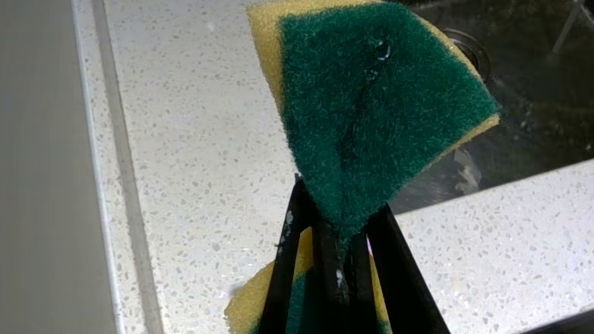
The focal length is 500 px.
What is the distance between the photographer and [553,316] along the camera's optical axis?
298 mm

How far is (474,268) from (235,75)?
23.0 centimetres

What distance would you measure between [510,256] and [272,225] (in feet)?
0.514

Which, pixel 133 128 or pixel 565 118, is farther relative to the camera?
pixel 565 118

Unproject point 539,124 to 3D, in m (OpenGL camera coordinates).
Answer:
(0.295, 0.050, -0.610)

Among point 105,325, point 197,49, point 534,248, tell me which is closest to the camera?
point 105,325

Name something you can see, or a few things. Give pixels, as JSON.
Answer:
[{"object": "yellow-and-green sponge", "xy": [366, 96]}]

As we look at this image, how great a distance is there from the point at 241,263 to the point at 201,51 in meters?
0.189

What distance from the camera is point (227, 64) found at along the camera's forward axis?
40.7 centimetres

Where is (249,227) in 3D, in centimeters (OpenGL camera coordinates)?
(-3.3, -4.1, -33.3)

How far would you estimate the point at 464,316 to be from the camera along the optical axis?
0.296 m

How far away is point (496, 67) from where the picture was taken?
25.92 inches

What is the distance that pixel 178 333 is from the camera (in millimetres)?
295

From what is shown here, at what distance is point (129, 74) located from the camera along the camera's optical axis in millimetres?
402

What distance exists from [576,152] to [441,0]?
28.0cm

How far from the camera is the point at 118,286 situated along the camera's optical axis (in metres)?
0.279

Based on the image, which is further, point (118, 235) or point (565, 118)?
point (565, 118)

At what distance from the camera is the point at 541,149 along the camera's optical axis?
591 mm
